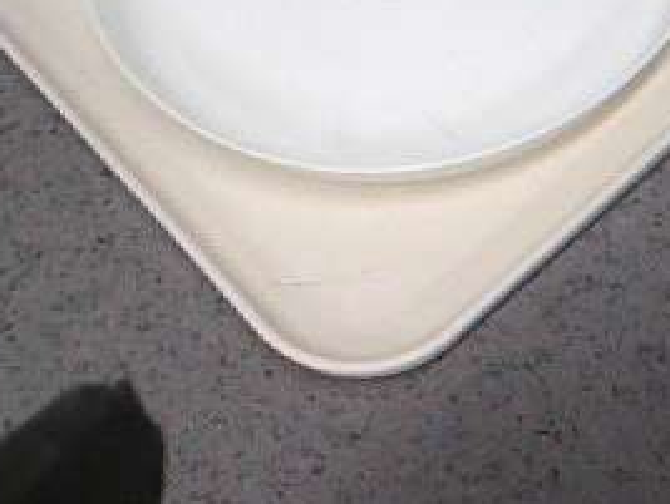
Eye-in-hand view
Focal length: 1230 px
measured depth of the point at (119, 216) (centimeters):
34
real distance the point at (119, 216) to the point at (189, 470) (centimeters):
8
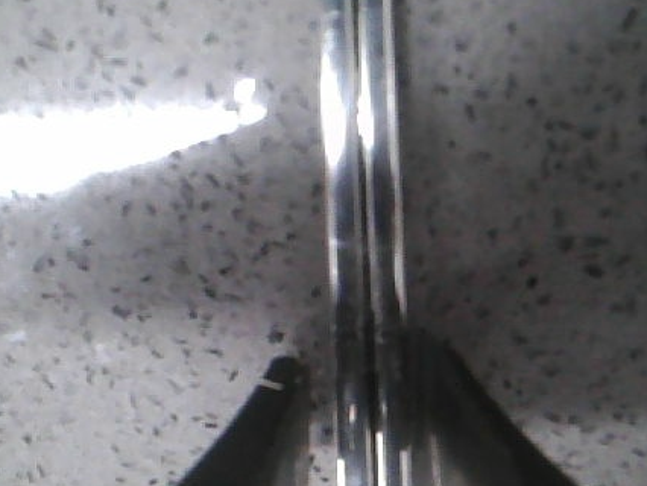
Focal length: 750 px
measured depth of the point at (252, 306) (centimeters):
12
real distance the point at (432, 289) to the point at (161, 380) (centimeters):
5
